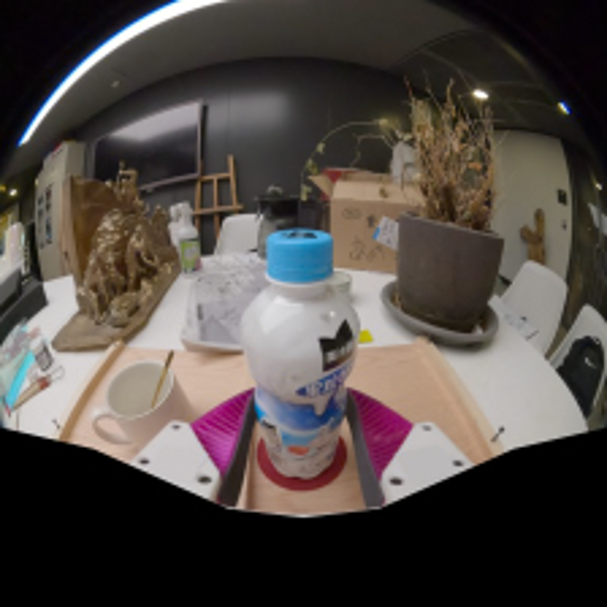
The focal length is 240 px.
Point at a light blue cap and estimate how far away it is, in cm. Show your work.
Location: (299, 256)
Opposite edges: (266, 256), (331, 256)
Size in pixels = 331 − 266 = 65 px
Real size ≈ 2.8 cm
Distance from the camera = focal length × real size ÷ size in pixels = 240 × 2.8 ÷ 65 = 10.3 cm
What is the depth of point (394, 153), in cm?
172.0
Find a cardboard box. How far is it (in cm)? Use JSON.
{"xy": [359, 201], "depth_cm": 62.0}
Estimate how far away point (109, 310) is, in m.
0.350
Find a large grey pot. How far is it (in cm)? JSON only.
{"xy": [448, 272], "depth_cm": 32.2}
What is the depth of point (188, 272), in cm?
65.2
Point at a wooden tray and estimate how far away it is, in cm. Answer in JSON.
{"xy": [413, 380], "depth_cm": 29.1}
